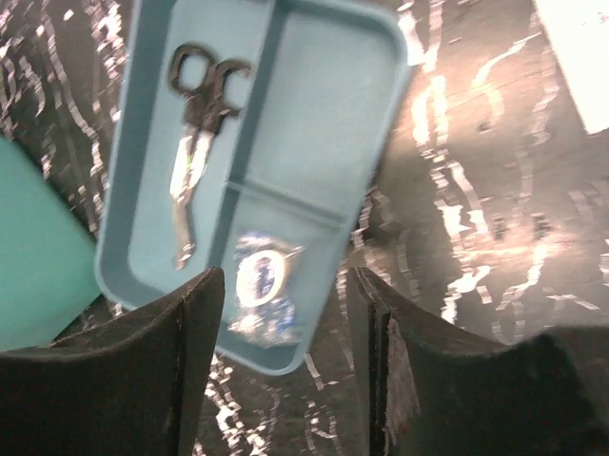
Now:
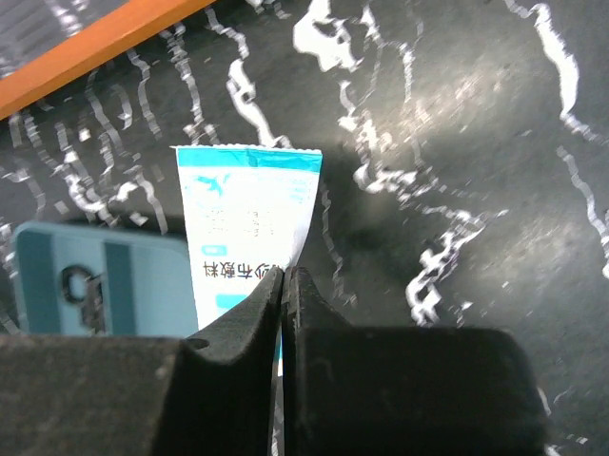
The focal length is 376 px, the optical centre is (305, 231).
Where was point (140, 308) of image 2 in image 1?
[268, 112]
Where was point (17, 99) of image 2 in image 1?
out of view
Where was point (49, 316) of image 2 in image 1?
[145, 100]
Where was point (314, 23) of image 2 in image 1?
out of view
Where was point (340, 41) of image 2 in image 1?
out of view
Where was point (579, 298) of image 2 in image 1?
out of view
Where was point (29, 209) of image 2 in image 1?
out of view
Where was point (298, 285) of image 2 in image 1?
on the gripper
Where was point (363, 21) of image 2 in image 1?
out of view
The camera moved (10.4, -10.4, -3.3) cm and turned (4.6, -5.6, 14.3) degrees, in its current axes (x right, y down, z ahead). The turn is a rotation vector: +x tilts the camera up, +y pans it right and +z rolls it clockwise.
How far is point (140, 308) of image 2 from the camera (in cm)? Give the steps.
Same point in image 1: (268, 112)
Lens distortion: small
With the camera's turn undone = (268, 112) rotated by (-4.6, 5.6, -14.3) degrees = (281, 153)
Parallax in y = 153 − 308 = -155 px
Pixels from centre = 153 − 231 = -78 px
Depth = (focal length × move down − pixels from centre × move ahead) ÷ parallax = (376 × (-10.4) − (-78) × (-3.3)) ÷ (-155) = (-3910.4 − 257.4) ÷ (-155) = -4167.8 ÷ (-155) = 26.9 cm
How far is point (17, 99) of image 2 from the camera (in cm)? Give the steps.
Same point in image 1: out of view, so can't triangulate
Estimated depth ≈ 23.3 cm
